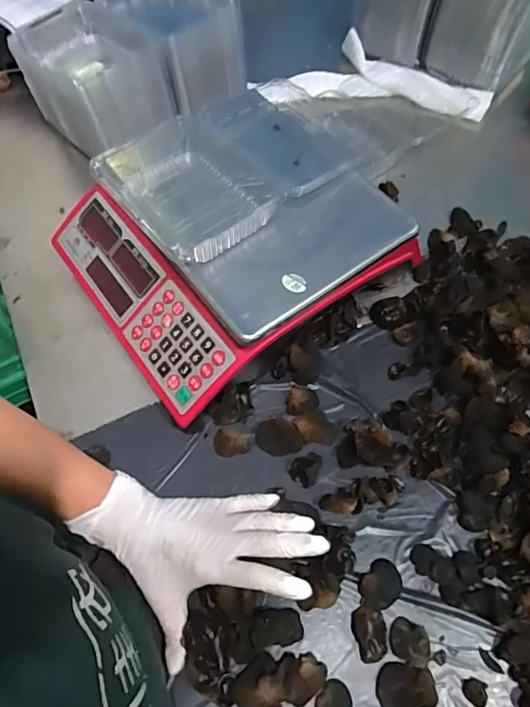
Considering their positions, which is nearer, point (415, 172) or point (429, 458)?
point (429, 458)

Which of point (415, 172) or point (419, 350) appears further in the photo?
point (415, 172)

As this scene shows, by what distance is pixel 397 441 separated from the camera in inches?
18.78

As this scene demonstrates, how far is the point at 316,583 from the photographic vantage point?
16.08 inches

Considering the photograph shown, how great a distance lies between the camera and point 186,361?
0.468 metres

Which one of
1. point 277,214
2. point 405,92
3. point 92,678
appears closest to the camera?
point 92,678

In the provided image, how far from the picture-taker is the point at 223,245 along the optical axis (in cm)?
45.8

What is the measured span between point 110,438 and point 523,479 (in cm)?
39.9

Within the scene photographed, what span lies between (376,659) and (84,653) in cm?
24.5

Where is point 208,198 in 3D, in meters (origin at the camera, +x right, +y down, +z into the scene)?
(-0.060, -0.163, 0.498)

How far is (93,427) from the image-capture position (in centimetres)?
50.0

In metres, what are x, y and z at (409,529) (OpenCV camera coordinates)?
(0.133, 0.160, 0.440)

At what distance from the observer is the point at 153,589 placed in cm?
38.6

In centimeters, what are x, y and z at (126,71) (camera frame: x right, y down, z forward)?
(-16.7, -34.2, 57.1)

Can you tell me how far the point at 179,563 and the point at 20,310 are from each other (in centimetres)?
37.0

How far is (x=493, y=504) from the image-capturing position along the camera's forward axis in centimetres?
43.1

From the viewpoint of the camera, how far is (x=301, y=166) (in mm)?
521

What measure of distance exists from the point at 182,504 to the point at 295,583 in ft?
0.385

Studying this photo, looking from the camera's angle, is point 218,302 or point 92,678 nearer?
point 92,678

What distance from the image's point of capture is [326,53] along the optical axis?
81.4cm

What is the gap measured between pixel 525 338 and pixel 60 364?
501 mm

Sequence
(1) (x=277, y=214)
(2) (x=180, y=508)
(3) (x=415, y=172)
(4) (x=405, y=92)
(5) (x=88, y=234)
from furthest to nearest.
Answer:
(4) (x=405, y=92) > (3) (x=415, y=172) > (5) (x=88, y=234) > (1) (x=277, y=214) > (2) (x=180, y=508)

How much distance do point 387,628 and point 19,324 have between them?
502 millimetres
